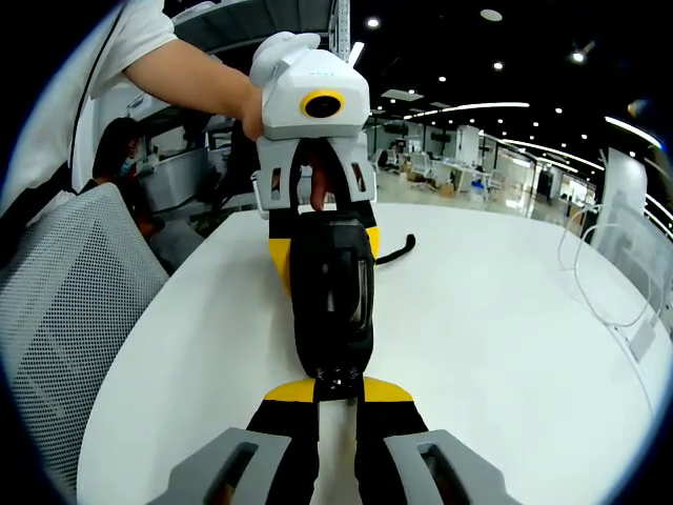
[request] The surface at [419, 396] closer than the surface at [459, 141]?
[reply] yes
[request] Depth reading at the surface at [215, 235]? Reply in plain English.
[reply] Seen from the camera, the surface at [215, 235] lies at a depth of 34.6 cm.
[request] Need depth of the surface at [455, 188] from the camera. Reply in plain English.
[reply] The surface at [455, 188] is at a depth of 391.7 cm.
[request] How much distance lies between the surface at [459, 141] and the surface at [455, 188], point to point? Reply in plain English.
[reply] From the surface at [459, 141] to the surface at [455, 188] it is 163.8 cm.
